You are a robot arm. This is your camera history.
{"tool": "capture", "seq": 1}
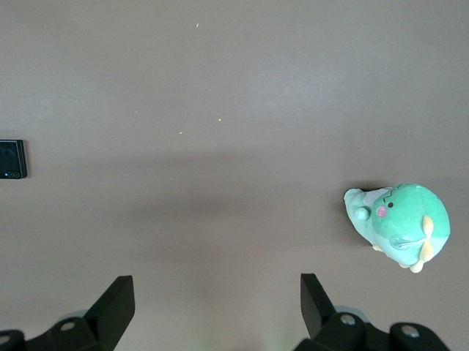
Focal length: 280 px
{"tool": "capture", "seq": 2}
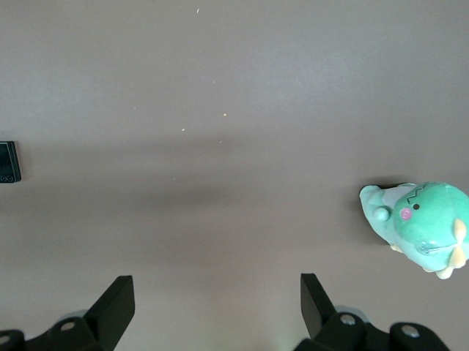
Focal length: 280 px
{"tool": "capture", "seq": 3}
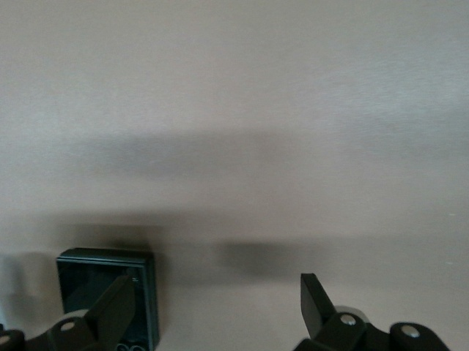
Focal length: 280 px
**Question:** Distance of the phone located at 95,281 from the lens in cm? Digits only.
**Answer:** 20.6

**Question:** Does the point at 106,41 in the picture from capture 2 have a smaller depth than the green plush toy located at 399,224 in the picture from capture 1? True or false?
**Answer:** False.

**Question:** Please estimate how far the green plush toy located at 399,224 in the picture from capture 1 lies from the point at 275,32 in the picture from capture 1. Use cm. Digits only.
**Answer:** 39.0

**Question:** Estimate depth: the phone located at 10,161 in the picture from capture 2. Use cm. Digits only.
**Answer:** 55.6

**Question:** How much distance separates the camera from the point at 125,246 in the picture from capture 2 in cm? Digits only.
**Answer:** 60.0

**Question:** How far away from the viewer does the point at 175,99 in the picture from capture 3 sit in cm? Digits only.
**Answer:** 19.0

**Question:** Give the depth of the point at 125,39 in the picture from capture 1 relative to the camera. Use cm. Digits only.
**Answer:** 54.0

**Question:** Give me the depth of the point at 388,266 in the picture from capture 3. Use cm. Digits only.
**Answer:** 18.6

